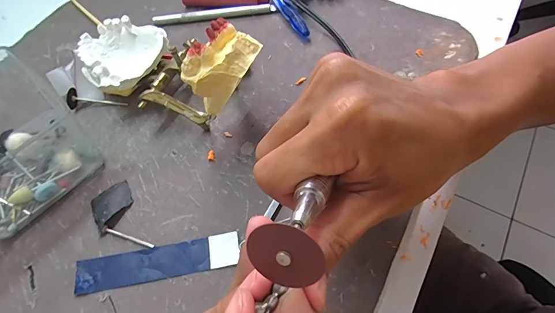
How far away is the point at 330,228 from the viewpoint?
0.138m

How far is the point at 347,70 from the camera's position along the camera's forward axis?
14.2 cm

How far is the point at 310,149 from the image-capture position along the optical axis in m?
0.136

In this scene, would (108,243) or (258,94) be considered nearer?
(108,243)

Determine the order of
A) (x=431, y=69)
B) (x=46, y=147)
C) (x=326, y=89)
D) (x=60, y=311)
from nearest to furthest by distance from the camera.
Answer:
(x=326, y=89) → (x=60, y=311) → (x=46, y=147) → (x=431, y=69)

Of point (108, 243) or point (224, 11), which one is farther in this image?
point (224, 11)

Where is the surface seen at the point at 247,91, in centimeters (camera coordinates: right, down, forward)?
(-2.6, -5.5, 28.6)

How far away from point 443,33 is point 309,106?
227mm

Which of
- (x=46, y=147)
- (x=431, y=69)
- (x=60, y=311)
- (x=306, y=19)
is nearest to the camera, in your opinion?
(x=60, y=311)

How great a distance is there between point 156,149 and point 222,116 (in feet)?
0.189

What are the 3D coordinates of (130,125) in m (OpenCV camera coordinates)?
(-0.120, -0.026, 0.276)

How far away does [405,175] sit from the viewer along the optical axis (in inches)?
5.79

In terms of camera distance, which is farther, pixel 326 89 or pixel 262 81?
pixel 262 81

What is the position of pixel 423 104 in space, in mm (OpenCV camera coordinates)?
(68, -24, 158)

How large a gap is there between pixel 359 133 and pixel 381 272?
0.380 feet

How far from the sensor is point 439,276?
0.452 m

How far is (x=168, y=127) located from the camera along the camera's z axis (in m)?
0.272

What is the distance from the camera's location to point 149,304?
0.205 m

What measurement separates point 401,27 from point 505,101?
155 mm

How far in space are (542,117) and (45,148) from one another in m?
0.369

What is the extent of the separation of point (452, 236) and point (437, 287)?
93 mm

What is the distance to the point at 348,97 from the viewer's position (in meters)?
0.132

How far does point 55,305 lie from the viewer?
20.8 cm
